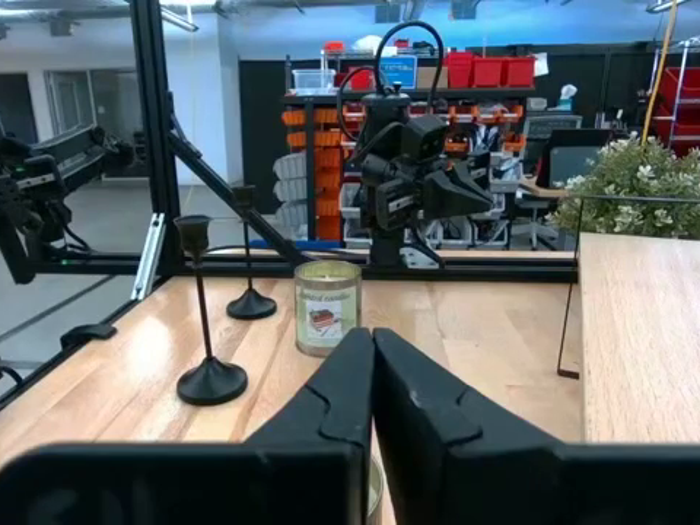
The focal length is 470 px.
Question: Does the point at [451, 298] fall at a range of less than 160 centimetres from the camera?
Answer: yes

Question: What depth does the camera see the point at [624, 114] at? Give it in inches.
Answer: 154 inches or so.

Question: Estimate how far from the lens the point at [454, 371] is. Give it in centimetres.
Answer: Its depth is about 50 centimetres.

